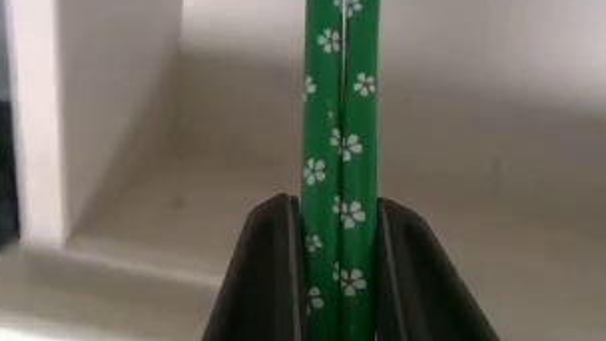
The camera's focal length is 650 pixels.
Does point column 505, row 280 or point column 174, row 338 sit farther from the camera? Point column 505, row 280
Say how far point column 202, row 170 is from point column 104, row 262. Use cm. 10.6 cm
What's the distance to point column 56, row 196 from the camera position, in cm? 24.8 cm
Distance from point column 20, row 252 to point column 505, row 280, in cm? 20.0 cm
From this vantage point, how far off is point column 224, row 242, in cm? 27.5 cm
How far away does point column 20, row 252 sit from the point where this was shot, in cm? 25.5 cm
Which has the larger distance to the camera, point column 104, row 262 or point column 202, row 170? Point column 202, row 170
